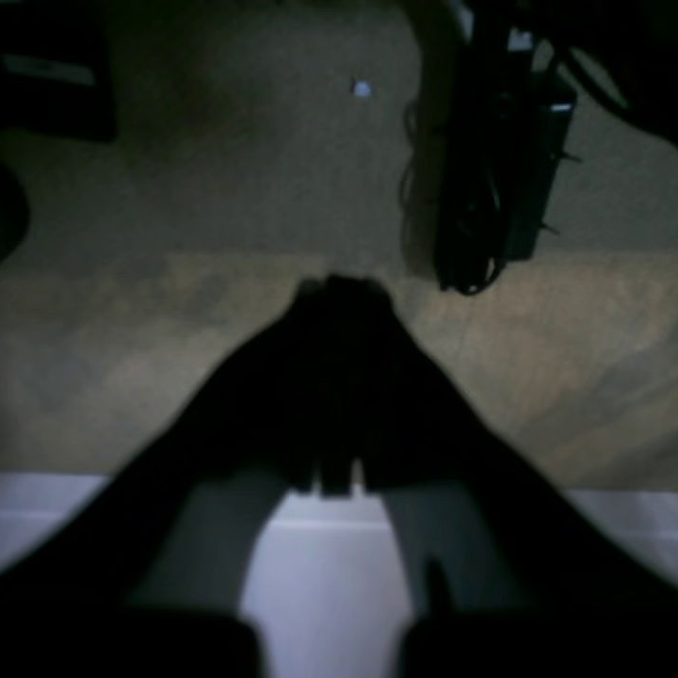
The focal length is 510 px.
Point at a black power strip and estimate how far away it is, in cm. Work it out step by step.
Pixel: (502, 159)
Opposite edges: (449, 140), (559, 162)
Size in the image = sqrt((559 - 449)^2 + (162 - 140)^2) = 112 px
Actual size: about 12.1 cm
Depth = focal length * actual size / size in the image = 510 * 12.1 / 112 = 55.1 cm
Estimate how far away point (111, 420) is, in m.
1.001
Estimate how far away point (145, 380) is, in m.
0.922
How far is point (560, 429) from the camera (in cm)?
98.1
